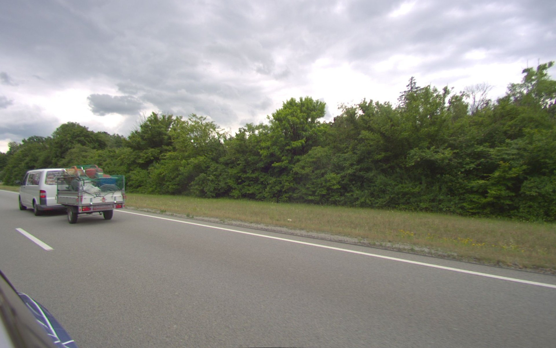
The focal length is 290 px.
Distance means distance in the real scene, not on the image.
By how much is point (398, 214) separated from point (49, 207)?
15228 millimetres

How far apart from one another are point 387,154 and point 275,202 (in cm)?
964

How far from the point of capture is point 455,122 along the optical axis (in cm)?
1902

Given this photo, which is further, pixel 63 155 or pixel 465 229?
pixel 63 155

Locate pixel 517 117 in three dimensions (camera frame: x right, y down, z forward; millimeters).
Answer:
(14677, -3280, 17392)

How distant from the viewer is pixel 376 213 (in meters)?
16.0

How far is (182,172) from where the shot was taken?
30249 millimetres

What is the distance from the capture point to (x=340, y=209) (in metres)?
17.6

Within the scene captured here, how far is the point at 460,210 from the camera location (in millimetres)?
15238

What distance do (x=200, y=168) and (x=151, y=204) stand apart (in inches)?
812

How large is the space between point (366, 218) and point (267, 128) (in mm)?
15828

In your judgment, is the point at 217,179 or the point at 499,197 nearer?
the point at 499,197

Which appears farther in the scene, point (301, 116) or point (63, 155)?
point (63, 155)

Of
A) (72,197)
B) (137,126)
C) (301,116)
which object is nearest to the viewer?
(72,197)

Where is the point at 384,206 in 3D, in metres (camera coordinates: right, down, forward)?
(7.01, 2.03, 18.29)

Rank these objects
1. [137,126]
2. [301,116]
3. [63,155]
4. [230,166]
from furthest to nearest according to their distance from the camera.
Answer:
[63,155] → [137,126] → [230,166] → [301,116]

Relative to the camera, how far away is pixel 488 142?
57.1 ft

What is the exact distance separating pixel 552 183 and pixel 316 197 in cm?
1227

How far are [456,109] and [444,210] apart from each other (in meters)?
7.82

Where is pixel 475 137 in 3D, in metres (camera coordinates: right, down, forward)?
(11.92, -2.03, 17.05)

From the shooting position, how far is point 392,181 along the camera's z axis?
18.1 meters

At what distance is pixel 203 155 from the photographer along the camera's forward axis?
1350 inches

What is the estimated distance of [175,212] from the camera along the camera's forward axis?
12954 millimetres
